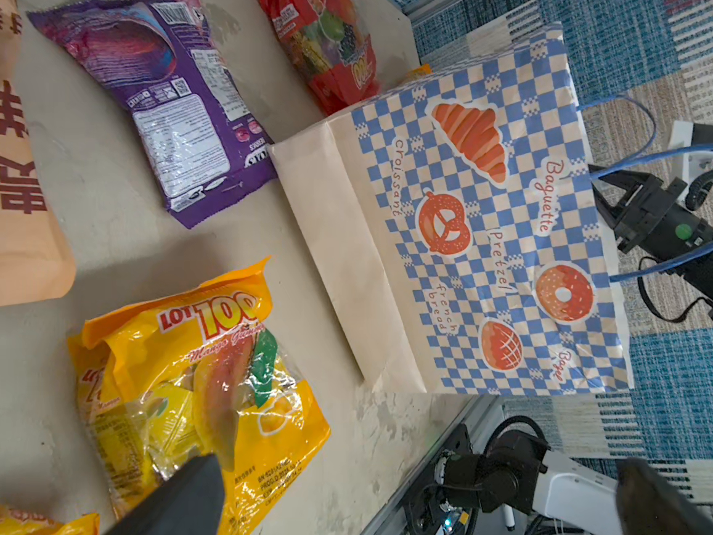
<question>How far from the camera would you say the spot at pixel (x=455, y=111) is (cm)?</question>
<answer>31.3 cm</answer>
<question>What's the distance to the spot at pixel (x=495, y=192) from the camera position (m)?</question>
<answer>0.323 m</answer>
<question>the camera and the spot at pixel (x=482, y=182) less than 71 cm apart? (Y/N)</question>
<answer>Y</answer>
